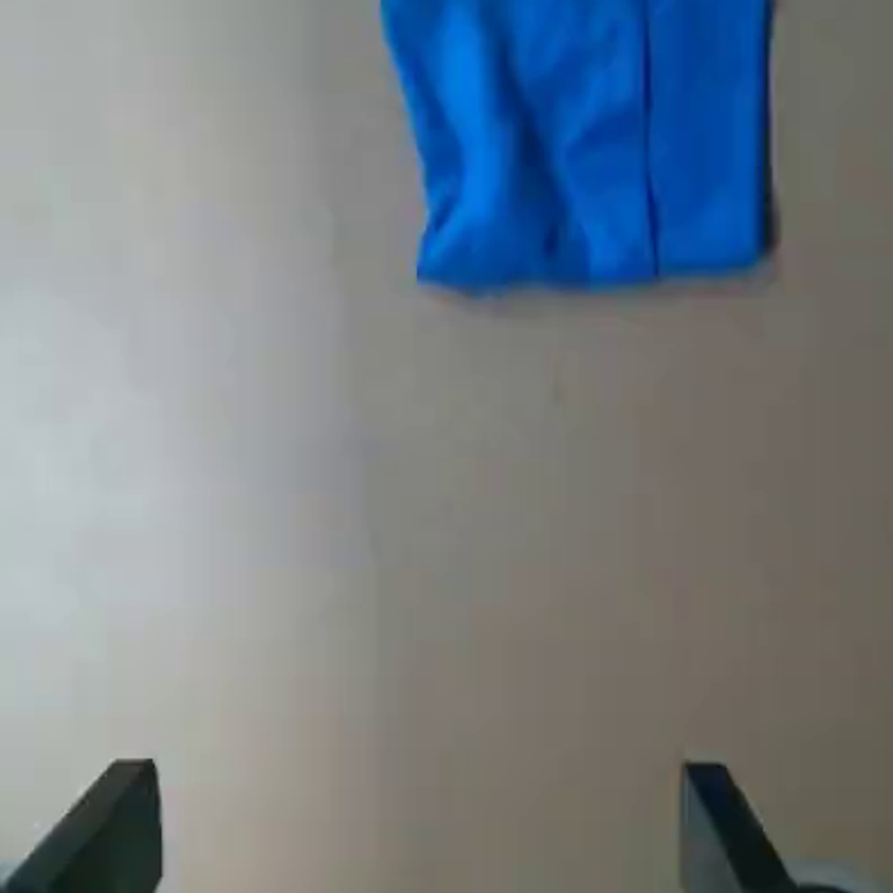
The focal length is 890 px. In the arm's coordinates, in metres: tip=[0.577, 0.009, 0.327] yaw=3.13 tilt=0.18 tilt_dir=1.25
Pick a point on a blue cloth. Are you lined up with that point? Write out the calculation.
Blue cloth: at (586, 87)
Going straight down, the gripper lands at: (494, 389)
Offset right in the picture ~ 0.043 m
Offset up in the picture ~ 0.146 m
Picture right, in the arm's axes = (cos(yaw), sin(yaw)) = (cos(3.13), sin(3.13)) = (-1.000, 0.012)
Picture up, in the arm's axes = (-sin(yaw), cos(yaw)) = (-0.012, -1.000)
Move = offset right * picture right + offset up * picture up = 0.043 * (-1.000, 0.012) + 0.146 * (-0.012, -1.000) = (-0.045, -0.145) m
Goal = tip + move = (0.577, 0.009) + (-0.045, -0.145) = (0.532, -0.136) m
Length of the move = sqrt((-0.045)**2 + (-0.145)**2) = 0.152 m
Lined up (within 0.02 m)? 0.152 >= 0.02, so no
